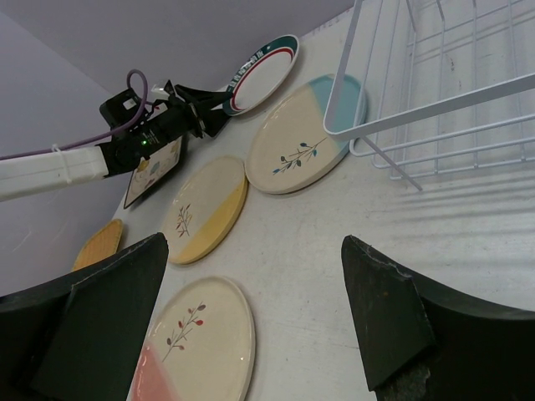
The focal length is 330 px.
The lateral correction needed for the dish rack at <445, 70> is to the right.
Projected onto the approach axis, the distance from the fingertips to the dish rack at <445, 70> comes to twenty-seven centimetres.
